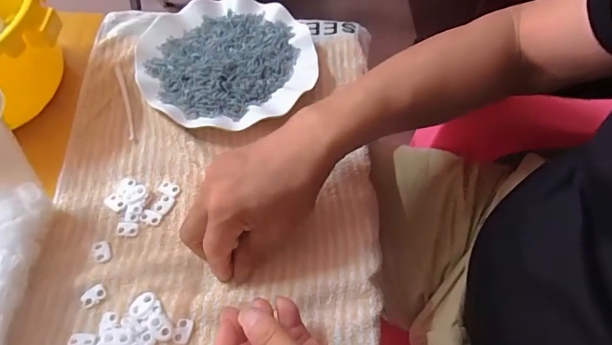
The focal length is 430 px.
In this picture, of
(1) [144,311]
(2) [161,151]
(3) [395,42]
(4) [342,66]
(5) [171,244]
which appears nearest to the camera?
(1) [144,311]

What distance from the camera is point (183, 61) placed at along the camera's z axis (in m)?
0.455

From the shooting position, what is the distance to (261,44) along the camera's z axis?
47.4 centimetres

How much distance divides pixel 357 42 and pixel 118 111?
0.890 feet

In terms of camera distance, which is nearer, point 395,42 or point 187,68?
point 187,68

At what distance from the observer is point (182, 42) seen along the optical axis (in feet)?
1.540

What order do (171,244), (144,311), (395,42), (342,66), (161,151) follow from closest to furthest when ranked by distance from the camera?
(144,311)
(171,244)
(161,151)
(342,66)
(395,42)

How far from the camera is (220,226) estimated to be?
30.2 centimetres

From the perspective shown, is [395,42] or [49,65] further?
[395,42]

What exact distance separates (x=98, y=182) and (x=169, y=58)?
0.148 meters

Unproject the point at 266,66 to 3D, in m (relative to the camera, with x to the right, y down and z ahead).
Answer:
(-0.042, -0.112, 0.459)

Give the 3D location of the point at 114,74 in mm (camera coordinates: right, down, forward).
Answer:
(-202, -103, 458)

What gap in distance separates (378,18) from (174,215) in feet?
3.333

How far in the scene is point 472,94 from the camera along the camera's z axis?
39.2 centimetres

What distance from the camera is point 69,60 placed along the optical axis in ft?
1.547

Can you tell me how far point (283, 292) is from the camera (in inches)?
13.54

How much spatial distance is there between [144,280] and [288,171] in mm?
152

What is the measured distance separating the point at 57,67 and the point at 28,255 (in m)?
0.213

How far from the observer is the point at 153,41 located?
46.5 cm

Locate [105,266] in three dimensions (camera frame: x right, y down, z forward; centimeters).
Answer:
(-16.4, 7.7, 35.7)

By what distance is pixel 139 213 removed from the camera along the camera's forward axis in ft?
1.252

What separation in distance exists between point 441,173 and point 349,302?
20.1 centimetres

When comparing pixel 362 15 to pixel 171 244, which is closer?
pixel 171 244
